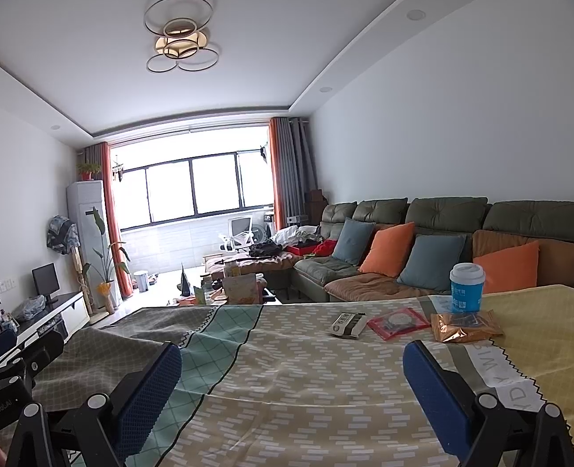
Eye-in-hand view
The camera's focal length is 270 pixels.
Question: Looking from the camera, how much further away is the blue paper cup at x=466, y=288 than the crinkled gold packet at x=465, y=327?
Answer: That's about 0.05 m.

Question: Depth of the green sofa at x=447, y=215 from the viewer?
Answer: Looks like 1.52 m.

Question: Would the small dark wrapper at x=348, y=325 be more than 0.75 m from the camera in this shot?
Answer: No.

Question: Tell me if the cloth-covered table at x=295, y=426 is farther away than the red packet at x=399, y=323.
Answer: No.

Question: how much further is pixel x=190, y=100 than pixel x=326, y=48 from the cam
Answer: Roughly 0.69 m.

